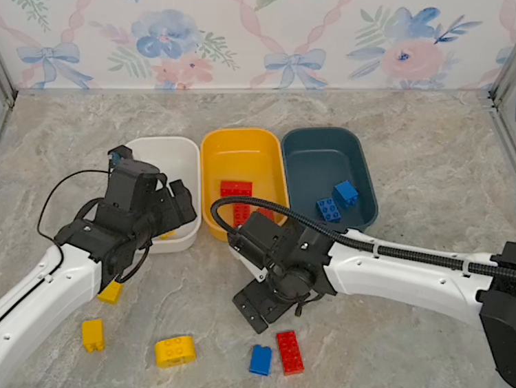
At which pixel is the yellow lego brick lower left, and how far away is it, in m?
(92, 332), 0.856 m
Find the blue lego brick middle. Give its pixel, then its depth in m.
(347, 194), 1.019 m
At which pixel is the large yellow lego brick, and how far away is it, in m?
(175, 351), 0.821 m
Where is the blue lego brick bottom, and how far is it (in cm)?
(260, 364), 83.6 cm
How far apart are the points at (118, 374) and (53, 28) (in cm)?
72.3
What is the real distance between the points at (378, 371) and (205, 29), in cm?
74.9
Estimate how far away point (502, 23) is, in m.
1.122
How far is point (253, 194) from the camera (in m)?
1.041
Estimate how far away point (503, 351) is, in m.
0.474
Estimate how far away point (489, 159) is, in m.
1.110
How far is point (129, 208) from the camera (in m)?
0.650
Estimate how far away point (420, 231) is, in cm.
100.3
